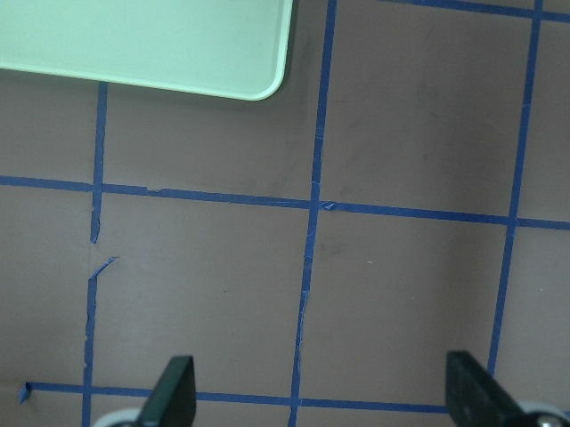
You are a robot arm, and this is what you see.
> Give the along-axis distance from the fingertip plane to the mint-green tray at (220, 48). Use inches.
The mint-green tray is 12.3 inches ahead.
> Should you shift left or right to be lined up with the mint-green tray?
Easy: left.
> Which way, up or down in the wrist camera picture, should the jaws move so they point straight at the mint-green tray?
I'd say up.
